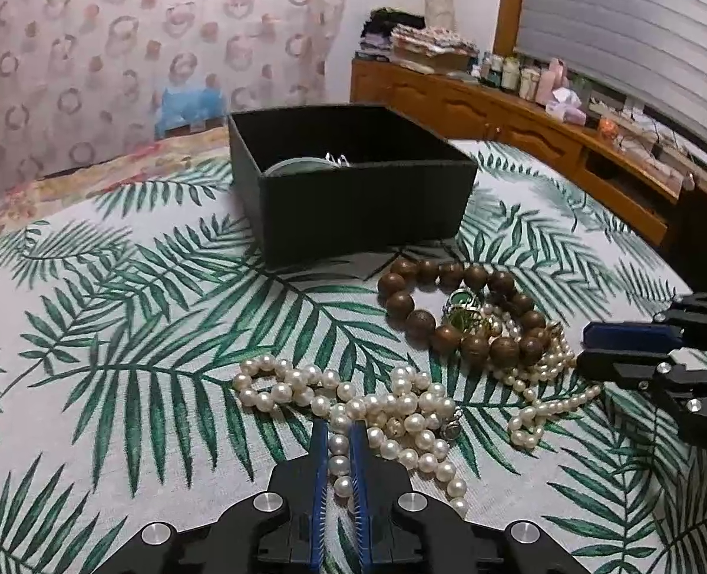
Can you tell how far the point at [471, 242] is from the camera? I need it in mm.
Approximately 238 millimetres.
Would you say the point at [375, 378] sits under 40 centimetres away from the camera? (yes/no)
Yes.
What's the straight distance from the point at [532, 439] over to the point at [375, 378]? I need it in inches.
Approximately 2.9 inches.
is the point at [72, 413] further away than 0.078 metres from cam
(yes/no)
Yes.
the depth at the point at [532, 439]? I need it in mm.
Approximately 128 millimetres.
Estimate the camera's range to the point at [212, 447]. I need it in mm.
Approximately 118 millimetres.
